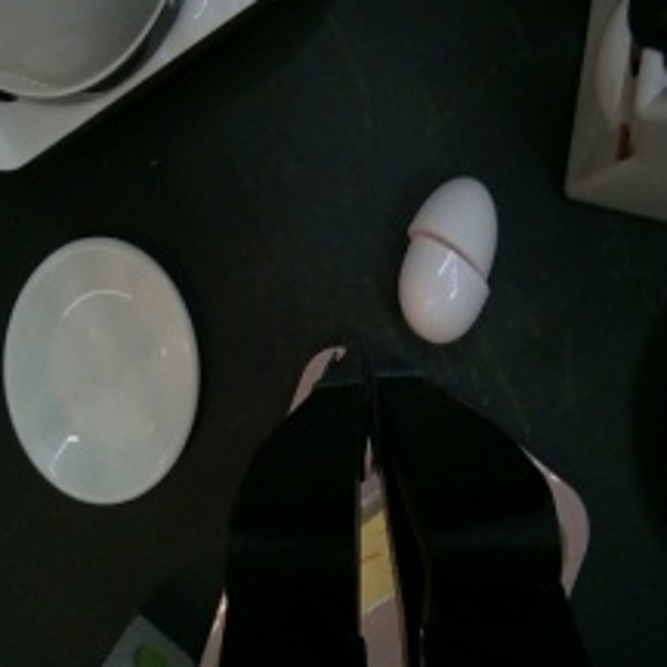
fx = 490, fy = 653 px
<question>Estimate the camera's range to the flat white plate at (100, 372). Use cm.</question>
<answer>25.4 centimeters.</answer>
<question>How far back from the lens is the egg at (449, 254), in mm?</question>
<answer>213 millimeters, roughly.</answer>
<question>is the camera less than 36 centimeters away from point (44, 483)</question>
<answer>Yes</answer>
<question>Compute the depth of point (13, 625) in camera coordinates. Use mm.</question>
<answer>It's roughly 268 millimeters from the lens.</answer>
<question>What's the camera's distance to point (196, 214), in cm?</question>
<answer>It's 25.2 centimeters away.</answer>
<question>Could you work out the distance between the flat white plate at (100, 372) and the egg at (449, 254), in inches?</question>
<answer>approx 7.2 inches</answer>
